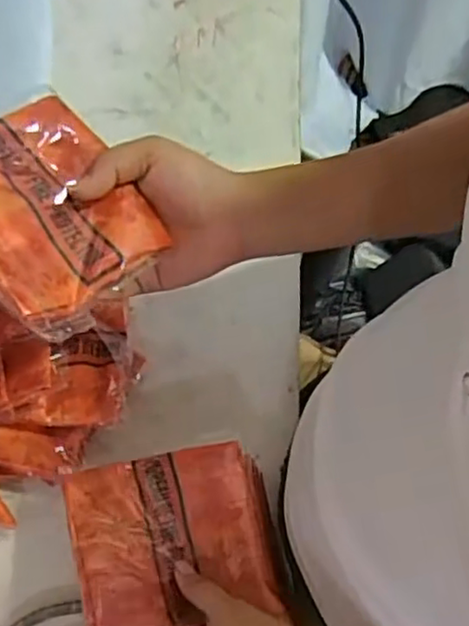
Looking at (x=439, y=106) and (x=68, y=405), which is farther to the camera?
(x=439, y=106)

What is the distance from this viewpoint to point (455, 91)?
3.893ft

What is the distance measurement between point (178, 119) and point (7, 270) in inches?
13.01

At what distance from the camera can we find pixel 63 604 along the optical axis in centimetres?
41.8

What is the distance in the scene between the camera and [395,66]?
1113mm

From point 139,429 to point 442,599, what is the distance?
10.68 inches

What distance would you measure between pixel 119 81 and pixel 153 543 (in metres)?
0.451

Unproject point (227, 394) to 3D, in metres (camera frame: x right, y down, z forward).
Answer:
(-0.006, 0.068, 0.510)

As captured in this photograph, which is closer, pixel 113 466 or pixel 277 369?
pixel 113 466

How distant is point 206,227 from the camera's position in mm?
408

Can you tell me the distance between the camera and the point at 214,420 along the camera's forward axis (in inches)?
19.69

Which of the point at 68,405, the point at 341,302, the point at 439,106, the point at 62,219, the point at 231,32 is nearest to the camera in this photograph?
the point at 62,219

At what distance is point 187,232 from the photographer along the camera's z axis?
0.406 m

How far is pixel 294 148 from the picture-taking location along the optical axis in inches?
24.27

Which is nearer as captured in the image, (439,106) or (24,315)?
(24,315)

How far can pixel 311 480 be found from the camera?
36.8cm

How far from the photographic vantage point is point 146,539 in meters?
0.392

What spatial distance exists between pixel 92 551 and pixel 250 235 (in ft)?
0.717

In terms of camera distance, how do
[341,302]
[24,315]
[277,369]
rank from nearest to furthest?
[24,315] < [277,369] < [341,302]

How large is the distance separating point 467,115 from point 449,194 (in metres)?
0.045

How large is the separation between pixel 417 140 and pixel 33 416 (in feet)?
0.992

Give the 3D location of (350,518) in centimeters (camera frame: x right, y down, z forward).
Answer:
(6.2, 11.0, 32.9)

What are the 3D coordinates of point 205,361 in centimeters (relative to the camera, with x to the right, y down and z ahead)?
(-2.4, 4.3, 52.4)
